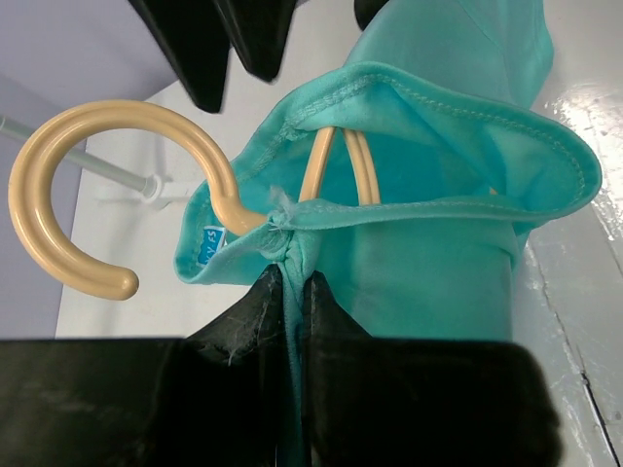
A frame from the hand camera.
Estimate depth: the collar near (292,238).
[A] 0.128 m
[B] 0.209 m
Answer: [A] 0.128 m
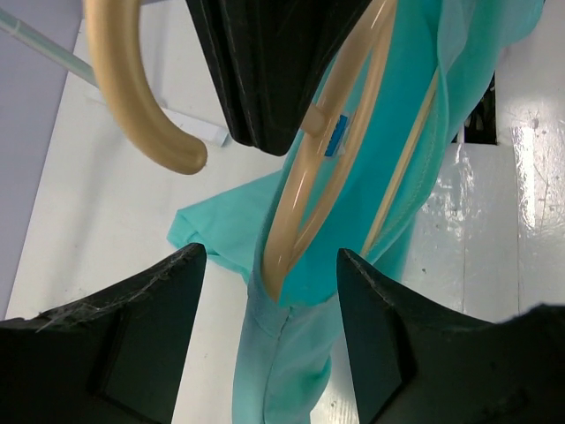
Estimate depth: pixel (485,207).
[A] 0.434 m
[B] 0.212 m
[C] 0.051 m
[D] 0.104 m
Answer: [A] 0.434 m
